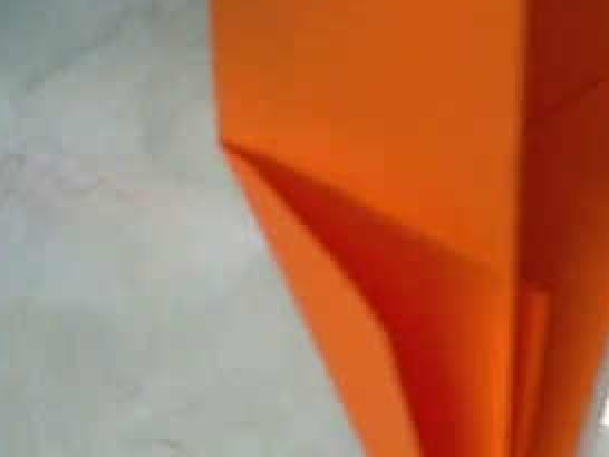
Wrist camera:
Prompt: Report the depth value at the spot at pixel (x=12, y=114). Answer in mm. Leave out the unit.
Response: 263

Prompt: Where along the depth axis is the spot at pixel (x=219, y=208), counting from the camera (mm)? Leave out the unit.
Response: 204

Prompt: The spot at pixel (x=268, y=333) vs the spot at pixel (x=85, y=402), which is nearer the lens?
Response: spot at pixel (x=268, y=333)

Prompt: Need the closer of the spot at pixel (x=88, y=123) and the spot at pixel (x=393, y=302) to the camera.
Response: spot at pixel (x=393, y=302)

